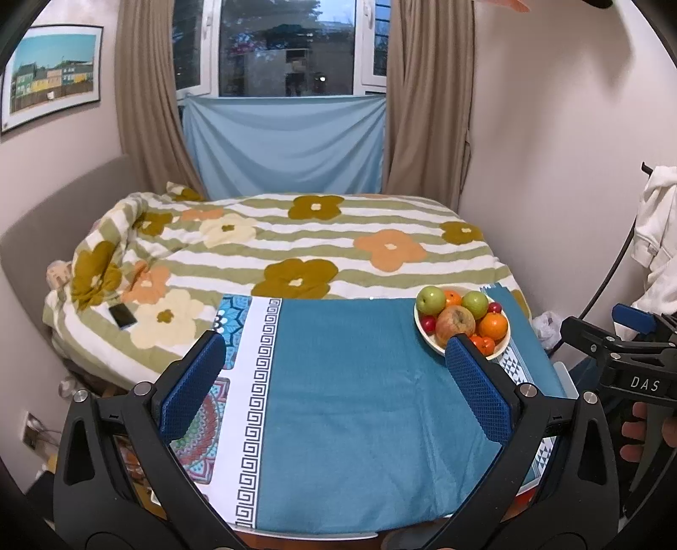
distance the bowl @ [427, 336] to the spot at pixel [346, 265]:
545 millimetres
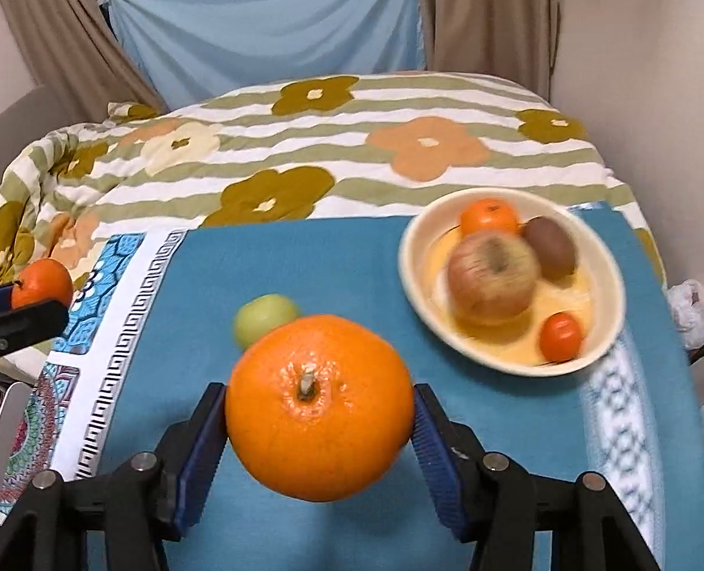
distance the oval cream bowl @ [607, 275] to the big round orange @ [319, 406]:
299 millimetres
